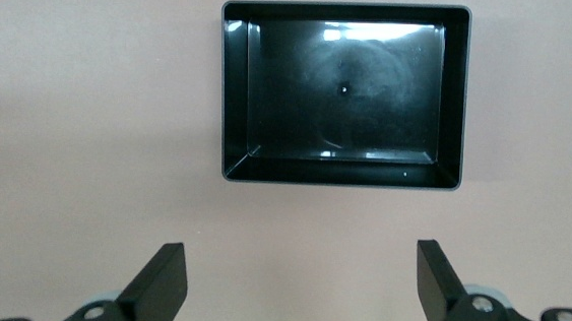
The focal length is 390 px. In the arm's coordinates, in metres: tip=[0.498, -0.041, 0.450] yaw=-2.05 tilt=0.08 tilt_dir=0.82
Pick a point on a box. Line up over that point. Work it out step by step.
Box: at (344, 98)
Where the gripper would land: (340, 116)
Gap right in the image ≈ 0.006 m
Gap up in the image ≈ 0.028 m
Image right, in the arm's axes = (cos(yaw), sin(yaw)) = (cos(-2.05), sin(-2.05)) = (-0.461, -0.887)
Image up, in the arm's axes = (-sin(yaw), cos(yaw)) = (0.887, -0.461)
Move = gap right × image right + gap up × image up = 0.006 × (-0.461, -0.887) + 0.028 × (0.887, -0.461) = (0.022, -0.018) m
Target = tip + move = (0.498, -0.041) + (0.022, -0.018) = (0.520, -0.059) m
Distance to move = √(0.022² + (-0.018)²) = 0.028 m
Lined up before the move (within 0.02 m)? 0.028 ≥ 0.02, so no
